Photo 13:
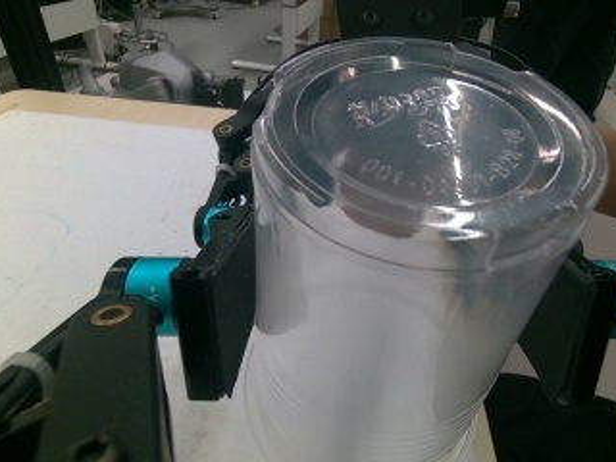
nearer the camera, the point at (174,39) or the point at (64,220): The point at (64,220).
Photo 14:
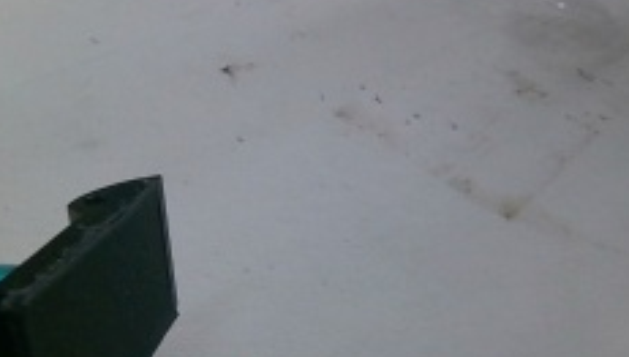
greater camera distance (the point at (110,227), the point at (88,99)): The point at (88,99).
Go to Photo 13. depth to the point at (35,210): 0.376 m.
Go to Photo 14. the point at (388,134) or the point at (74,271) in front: The point at (74,271).
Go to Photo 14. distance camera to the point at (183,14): 0.264 m.
